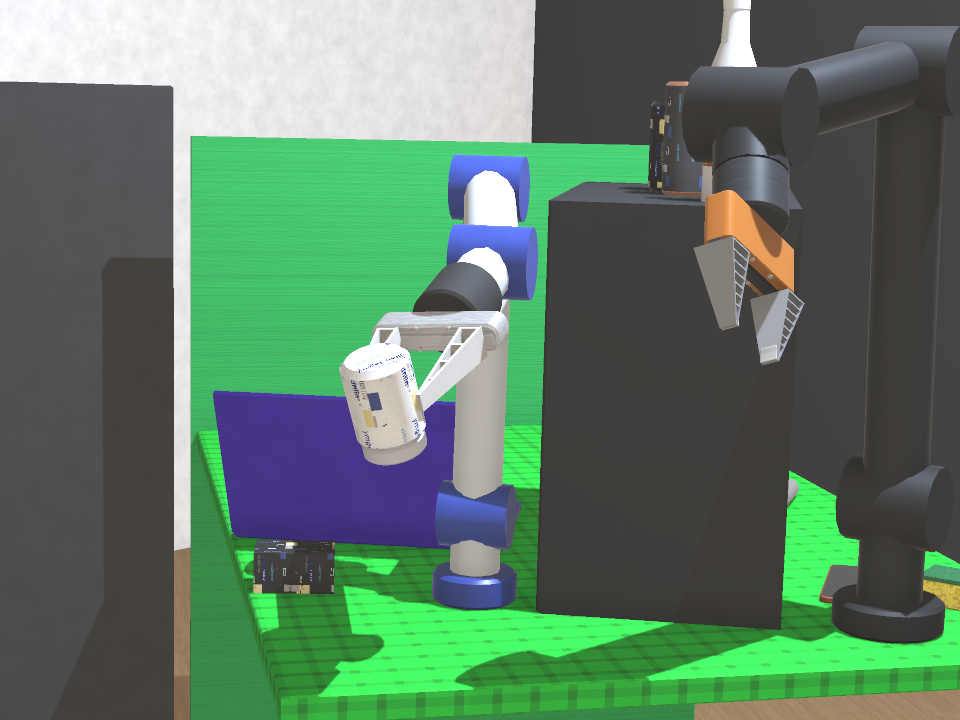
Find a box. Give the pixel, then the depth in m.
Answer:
[294,567], 2.014 m

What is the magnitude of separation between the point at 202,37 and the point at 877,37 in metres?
3.880

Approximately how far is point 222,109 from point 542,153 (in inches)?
105.68

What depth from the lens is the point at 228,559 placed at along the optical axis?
301.0 centimetres

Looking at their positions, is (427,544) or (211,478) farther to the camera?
(211,478)

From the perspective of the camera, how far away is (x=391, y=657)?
1.801 meters

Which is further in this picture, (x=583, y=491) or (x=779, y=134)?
(x=583, y=491)

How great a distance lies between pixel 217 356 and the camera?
9.687ft

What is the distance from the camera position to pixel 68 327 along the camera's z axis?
312.0cm

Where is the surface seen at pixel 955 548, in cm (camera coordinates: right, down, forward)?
(149.3, 59.2, 545.7)

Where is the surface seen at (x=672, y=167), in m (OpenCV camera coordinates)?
(0.228, -0.228, 2.059)

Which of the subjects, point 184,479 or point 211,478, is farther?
point 184,479

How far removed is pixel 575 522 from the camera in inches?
76.61

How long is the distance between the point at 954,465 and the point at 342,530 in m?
3.600

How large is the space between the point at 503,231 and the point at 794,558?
0.732 meters

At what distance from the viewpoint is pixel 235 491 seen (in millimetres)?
2226

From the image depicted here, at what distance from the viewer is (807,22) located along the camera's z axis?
5660 millimetres

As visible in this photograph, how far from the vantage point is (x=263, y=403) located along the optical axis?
7.028ft
